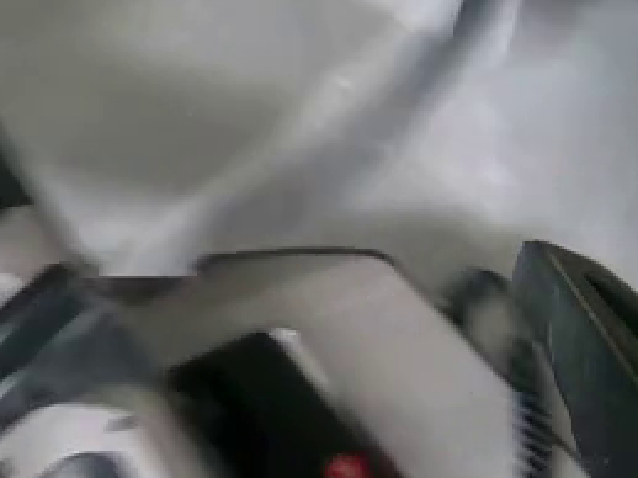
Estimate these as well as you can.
How far does the surface at 218,324 lie from the point of view of this shot?
Answer:
About 0.719m.
Say the depth of the surface at 279,444.
Answer:
About 0.685m.
How far is it from the surface at 562,52 over to the surface at 545,94?
Answer:
About 0.052m.
Which is at a greater distance from the camera, the surface at 94,55 or the surface at 545,94?
Answer:
The surface at 545,94.
Depth reading at the surface at 562,52?
Answer:
About 0.927m.
Depth of the surface at 30,333 from the viewer?
Answer:
About 0.503m.
